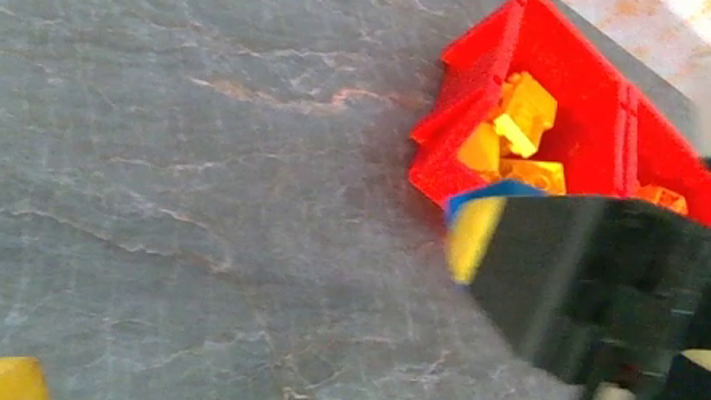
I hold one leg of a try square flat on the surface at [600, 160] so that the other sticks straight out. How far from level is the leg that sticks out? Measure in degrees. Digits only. 0
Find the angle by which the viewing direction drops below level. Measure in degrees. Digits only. 46
